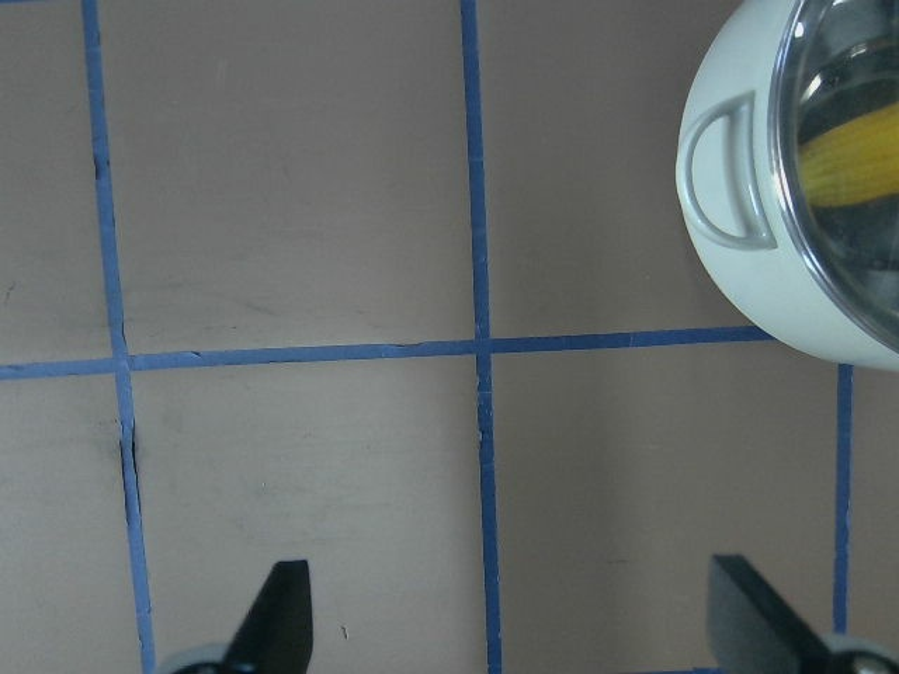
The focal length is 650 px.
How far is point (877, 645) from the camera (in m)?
0.447
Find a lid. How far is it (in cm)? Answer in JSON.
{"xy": [835, 97], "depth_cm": 35.7}
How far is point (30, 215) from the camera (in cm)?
41.9
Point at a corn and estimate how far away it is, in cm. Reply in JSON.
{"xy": [847, 164], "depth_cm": 33.7}
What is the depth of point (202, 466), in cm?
43.5
